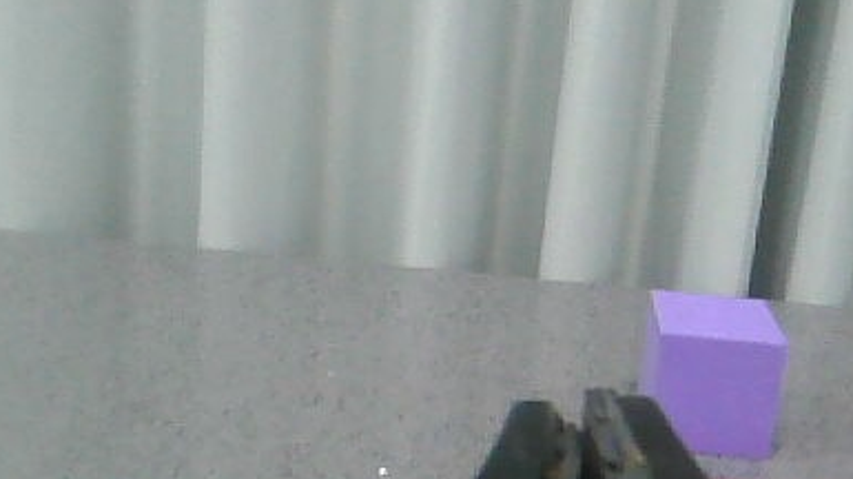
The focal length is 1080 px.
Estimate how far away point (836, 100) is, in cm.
72.7
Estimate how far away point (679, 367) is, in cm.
50.9
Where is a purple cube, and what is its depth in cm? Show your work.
Pixel: (716, 351)
Edges: (705, 453), (720, 297)
Span in the image = √((720 − 705)² + (453 − 297)²) = 157 px
Real span ≈ 7.9 cm
Distance from the camera = focal length × real span / span in the image = 1080 × 7.9 / 157 = 54.3 cm
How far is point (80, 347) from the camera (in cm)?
56.2
